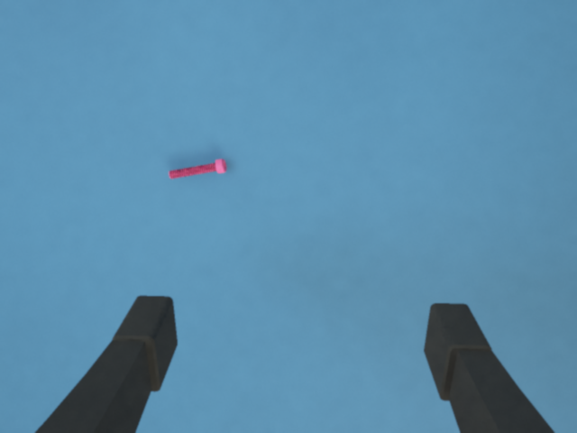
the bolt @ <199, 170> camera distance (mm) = 159
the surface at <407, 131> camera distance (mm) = 151
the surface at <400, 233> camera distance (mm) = 166
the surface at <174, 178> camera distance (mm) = 161
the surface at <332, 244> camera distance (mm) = 170
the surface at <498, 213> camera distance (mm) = 159
